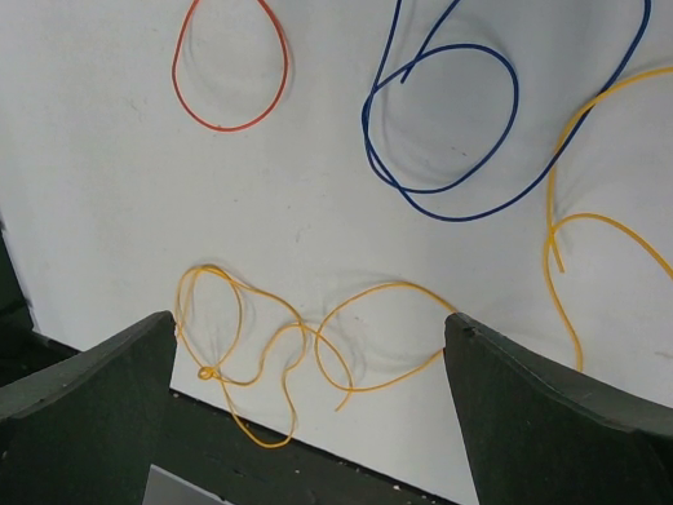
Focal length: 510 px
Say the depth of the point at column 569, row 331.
264 millimeters
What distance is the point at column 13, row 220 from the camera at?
446 millimeters
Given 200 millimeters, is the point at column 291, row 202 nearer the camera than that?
no
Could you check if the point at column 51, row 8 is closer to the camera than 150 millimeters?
no
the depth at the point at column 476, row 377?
121 millimeters
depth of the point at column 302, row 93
271 millimeters
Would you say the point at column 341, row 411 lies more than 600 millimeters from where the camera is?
no
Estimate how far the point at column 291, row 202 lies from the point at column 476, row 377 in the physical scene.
202 millimeters
